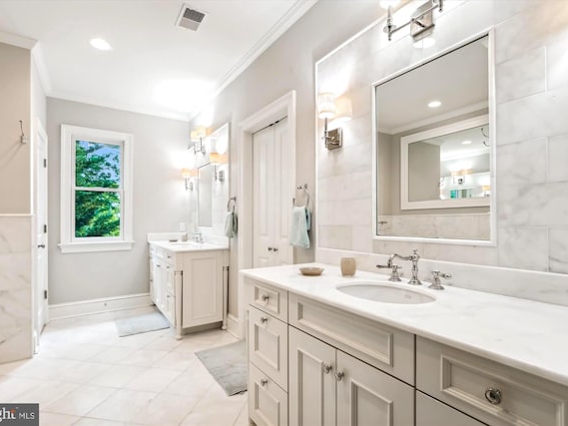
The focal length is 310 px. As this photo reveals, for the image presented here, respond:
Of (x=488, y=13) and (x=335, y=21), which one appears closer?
(x=488, y=13)

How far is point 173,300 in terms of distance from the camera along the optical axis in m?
3.15

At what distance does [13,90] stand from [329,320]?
10.8 ft

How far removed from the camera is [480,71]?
4.16 feet

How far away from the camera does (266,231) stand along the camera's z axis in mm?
2933

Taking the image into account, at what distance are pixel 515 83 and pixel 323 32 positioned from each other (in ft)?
4.50

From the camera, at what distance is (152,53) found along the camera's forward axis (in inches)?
116

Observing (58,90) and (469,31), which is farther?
(58,90)

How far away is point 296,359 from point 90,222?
381cm

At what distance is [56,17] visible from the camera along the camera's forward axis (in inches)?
95.9

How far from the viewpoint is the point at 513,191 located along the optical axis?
115 cm

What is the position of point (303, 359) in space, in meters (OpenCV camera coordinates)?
(0.09, 0.64, 1.34)

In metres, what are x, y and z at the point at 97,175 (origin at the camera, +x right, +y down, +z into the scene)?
(-2.51, -0.51, 4.16)

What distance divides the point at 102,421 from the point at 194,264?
1.51 metres

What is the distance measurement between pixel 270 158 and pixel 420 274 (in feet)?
6.04

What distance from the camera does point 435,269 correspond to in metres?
1.38

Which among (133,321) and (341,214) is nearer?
(341,214)

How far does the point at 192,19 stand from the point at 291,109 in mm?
1052

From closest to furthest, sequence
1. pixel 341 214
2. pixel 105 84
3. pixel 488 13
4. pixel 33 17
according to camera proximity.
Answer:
pixel 488 13, pixel 341 214, pixel 33 17, pixel 105 84

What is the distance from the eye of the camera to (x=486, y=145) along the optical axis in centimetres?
124

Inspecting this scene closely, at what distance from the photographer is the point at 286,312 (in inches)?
56.9

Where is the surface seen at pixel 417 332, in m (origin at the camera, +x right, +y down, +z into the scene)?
(0.37, 0.33, 0.84)

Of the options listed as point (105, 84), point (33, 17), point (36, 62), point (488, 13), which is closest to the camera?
point (488, 13)
